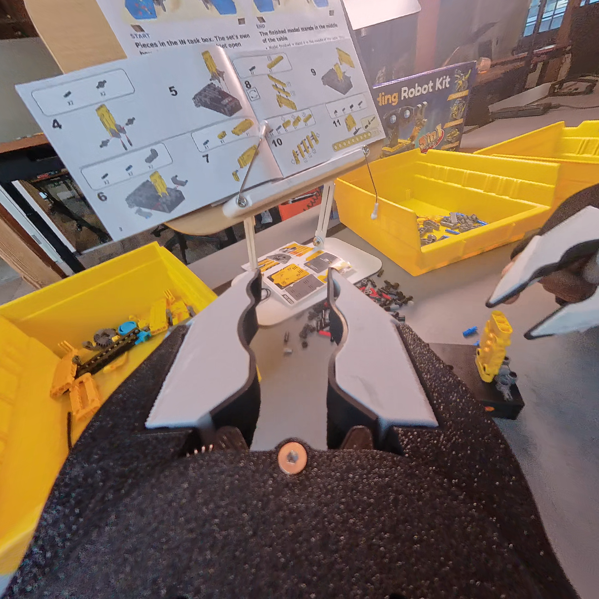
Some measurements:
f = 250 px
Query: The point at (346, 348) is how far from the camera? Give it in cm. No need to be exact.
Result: Approx. 8 cm
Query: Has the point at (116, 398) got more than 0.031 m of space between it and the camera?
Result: Yes
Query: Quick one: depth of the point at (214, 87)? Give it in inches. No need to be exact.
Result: Approx. 9 in
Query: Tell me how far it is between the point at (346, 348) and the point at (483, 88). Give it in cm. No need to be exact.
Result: Approx. 388 cm
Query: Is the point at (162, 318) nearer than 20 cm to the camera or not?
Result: No
